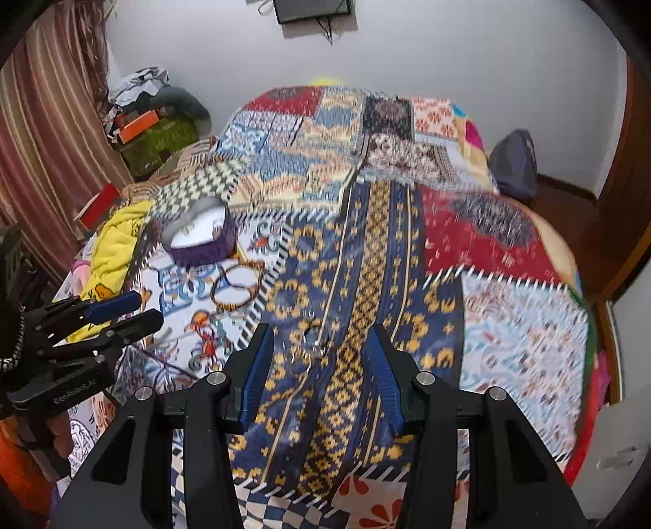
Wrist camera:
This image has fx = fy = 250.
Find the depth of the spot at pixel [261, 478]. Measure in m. 0.123
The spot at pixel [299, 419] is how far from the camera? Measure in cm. 15.5
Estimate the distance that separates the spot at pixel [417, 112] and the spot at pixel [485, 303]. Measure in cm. 65.0
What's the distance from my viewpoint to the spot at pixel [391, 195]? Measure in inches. 10.8
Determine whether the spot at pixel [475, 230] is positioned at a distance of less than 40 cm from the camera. yes
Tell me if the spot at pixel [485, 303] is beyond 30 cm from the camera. no
